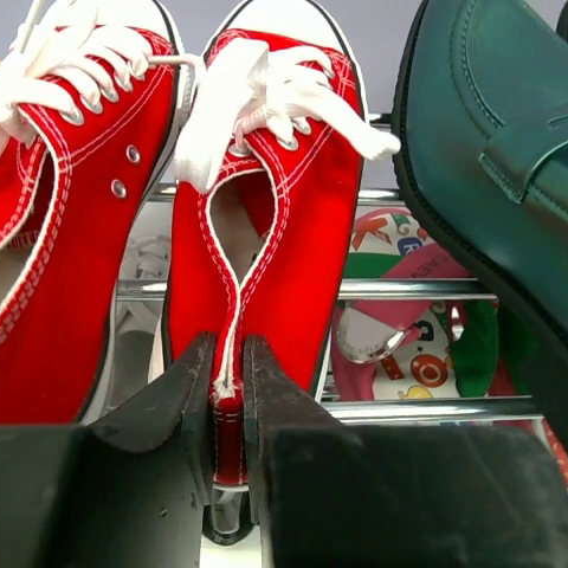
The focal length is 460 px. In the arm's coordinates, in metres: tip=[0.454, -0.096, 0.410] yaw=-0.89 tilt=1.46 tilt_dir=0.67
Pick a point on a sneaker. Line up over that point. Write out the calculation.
Sneaker: at (75, 127)
Spot straight below the gripper: (232, 341)
Gap right in the image: about -0.055 m
Gap up in the image: about 0.056 m
Image right, in the arm's axes = (cos(yaw), sin(yaw)) = (cos(-0.89), sin(-0.89)) = (0.629, -0.777)
Image up, in the arm's axes = (-sin(yaw), cos(yaw)) = (0.777, 0.629)
Move = gap right * image right + gap up * image up = -0.055 * (0.629, -0.777) + 0.056 * (0.777, 0.629) = (0.009, 0.078) m
New position = tip + move = (0.454, -0.096) + (0.009, 0.078) = (0.463, -0.018) m
Length of the move = sqrt(0.009^2 + 0.078^2) = 0.079 m
Lined up already (within 0.02 m)? 0.079 >= 0.02, so no
